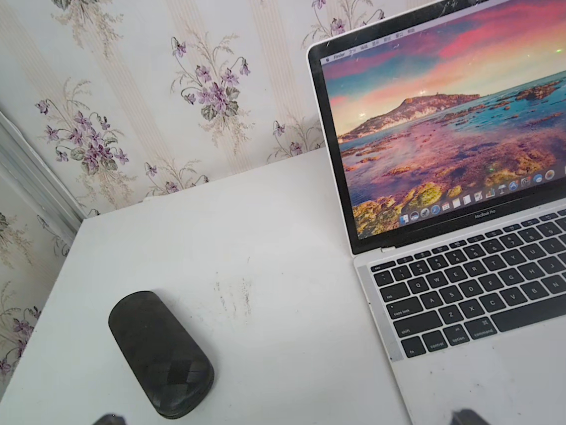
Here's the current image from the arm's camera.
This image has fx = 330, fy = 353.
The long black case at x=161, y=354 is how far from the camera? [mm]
315mm
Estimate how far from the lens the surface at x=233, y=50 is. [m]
0.51m
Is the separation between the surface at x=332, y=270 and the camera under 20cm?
No
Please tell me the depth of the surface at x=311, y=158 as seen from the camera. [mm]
547mm
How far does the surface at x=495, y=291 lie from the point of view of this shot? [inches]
12in
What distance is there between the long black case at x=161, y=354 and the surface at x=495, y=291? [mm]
318mm
